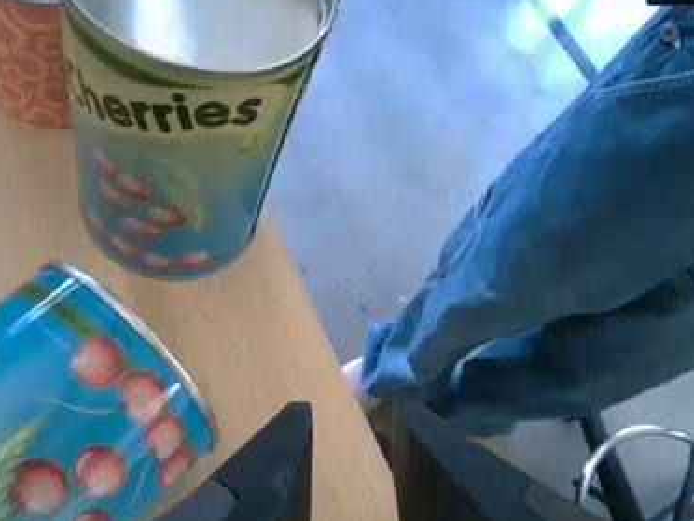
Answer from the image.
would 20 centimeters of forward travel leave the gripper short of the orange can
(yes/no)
no
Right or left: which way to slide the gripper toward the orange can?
left
